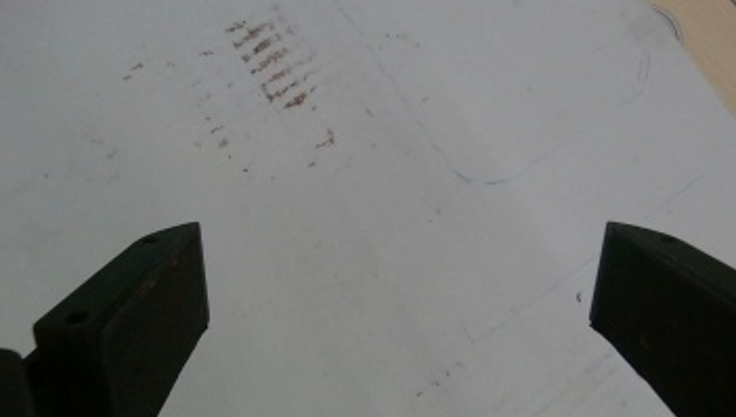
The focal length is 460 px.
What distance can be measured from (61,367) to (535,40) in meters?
0.348

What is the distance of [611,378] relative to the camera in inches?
11.38

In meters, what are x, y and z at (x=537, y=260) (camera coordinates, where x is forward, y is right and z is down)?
(0.299, 0.110, 0.034)

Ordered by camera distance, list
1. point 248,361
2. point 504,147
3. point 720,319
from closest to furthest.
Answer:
point 720,319 → point 248,361 → point 504,147

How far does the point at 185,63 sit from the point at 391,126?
141 mm

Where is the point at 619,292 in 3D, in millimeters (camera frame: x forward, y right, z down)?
(90, 49, 16)

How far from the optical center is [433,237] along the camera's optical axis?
294 mm

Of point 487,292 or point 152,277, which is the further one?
point 487,292

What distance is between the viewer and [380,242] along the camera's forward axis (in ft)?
0.949

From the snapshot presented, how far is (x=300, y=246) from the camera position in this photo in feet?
0.927

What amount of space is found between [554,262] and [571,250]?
1.5 cm

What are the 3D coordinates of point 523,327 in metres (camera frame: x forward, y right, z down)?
(0.289, 0.098, 0.076)

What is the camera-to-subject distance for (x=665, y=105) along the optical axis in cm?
33.4

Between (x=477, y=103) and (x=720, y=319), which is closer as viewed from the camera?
(x=720, y=319)

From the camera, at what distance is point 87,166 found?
0.277m

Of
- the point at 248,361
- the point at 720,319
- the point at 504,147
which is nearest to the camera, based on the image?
the point at 720,319

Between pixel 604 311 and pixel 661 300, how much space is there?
17 mm

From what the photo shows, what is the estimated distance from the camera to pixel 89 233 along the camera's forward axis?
0.269 m

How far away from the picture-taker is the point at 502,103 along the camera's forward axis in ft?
1.046

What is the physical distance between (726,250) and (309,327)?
28.9 centimetres

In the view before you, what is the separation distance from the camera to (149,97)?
29.0cm

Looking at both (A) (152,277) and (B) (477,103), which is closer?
(A) (152,277)
